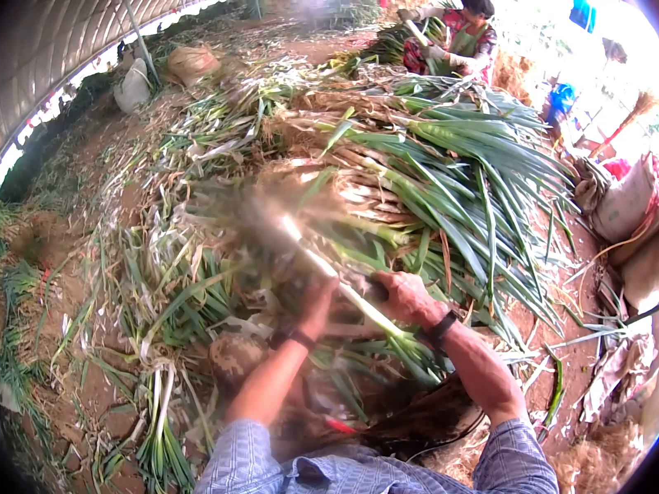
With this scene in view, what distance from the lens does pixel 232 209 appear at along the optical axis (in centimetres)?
108.7

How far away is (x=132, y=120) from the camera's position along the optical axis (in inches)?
70.34

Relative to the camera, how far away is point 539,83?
4.493 ft

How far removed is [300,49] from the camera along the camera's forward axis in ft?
7.179

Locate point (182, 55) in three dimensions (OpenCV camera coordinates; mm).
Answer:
(-1389, -1794, 1563)

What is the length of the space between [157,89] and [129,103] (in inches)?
14.52

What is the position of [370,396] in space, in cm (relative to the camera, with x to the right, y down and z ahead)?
(14.6, 53.3, 77.8)

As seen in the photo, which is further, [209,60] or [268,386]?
[209,60]

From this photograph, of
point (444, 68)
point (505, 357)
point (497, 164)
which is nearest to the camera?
point (497, 164)

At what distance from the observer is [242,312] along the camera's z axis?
831 millimetres

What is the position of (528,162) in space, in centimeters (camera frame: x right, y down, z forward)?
(54.8, -22.3, 50.4)

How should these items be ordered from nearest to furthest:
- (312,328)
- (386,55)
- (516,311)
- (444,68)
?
(312,328) < (516,311) < (444,68) < (386,55)

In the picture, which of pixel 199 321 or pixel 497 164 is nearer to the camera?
pixel 497 164

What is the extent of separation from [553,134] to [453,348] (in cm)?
205.9

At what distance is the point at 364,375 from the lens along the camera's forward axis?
80.1cm

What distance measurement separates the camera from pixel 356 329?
1.956 feet

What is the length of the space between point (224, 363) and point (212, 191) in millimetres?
967

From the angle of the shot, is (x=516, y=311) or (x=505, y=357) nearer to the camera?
(x=505, y=357)

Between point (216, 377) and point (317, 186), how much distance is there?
1.783ft

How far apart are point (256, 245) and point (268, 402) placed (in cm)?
64.6

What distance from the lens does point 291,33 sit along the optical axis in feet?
8.363

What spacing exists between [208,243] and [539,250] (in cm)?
118.7

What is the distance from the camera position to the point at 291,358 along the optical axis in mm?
431
